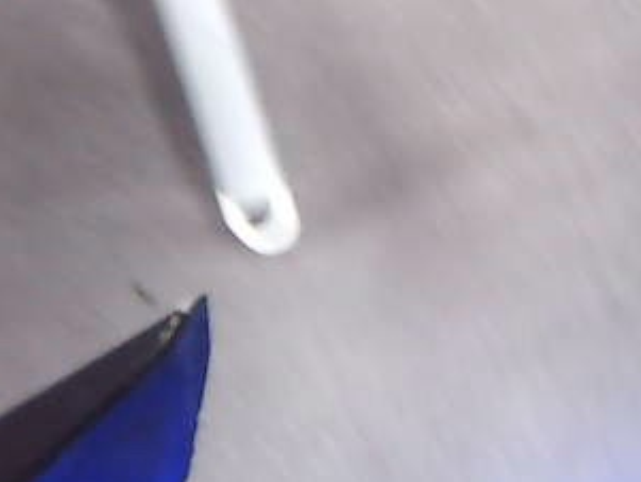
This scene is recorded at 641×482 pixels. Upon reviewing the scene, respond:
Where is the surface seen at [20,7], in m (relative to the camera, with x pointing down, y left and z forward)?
(-0.075, 0.095, 0.320)

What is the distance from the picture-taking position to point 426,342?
31.3 cm

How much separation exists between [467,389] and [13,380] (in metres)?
0.13

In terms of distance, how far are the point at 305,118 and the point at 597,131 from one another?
0.10m

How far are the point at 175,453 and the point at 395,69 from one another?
24.5cm

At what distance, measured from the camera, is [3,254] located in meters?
0.30

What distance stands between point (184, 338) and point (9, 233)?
0.21 metres

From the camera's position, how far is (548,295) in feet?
1.06

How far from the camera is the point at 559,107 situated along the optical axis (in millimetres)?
337

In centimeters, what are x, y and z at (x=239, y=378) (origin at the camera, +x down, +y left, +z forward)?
(4.1, 2.4, 30.4)

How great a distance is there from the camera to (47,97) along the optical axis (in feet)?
1.03

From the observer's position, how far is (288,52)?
32.8cm

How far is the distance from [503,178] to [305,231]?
0.07 m

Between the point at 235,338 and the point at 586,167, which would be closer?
the point at 235,338

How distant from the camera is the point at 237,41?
12.87 inches

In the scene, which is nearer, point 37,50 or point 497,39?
point 37,50

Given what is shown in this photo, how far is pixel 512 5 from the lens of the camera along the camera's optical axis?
1.126ft

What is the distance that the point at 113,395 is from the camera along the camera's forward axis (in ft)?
0.29

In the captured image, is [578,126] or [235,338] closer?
[235,338]

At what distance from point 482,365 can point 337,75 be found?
10.8 centimetres

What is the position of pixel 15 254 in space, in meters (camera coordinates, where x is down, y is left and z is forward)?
(0.003, 0.089, 0.304)
